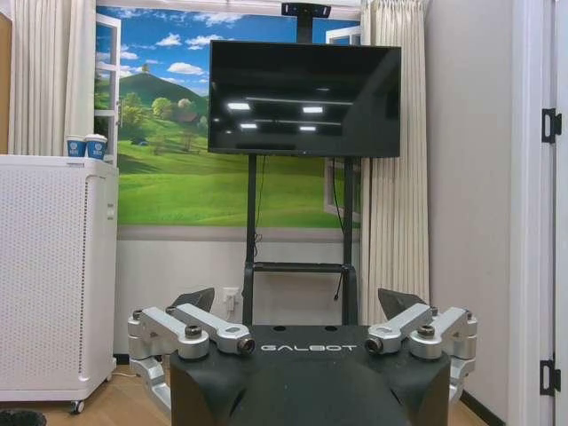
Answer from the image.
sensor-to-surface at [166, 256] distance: 1.94 m.
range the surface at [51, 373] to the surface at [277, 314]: 1.08 m.
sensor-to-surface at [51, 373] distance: 1.42 m.
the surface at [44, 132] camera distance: 1.76 m.
